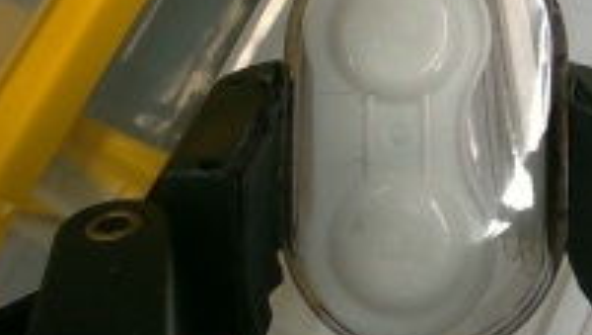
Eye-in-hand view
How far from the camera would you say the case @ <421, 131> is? 78 mm
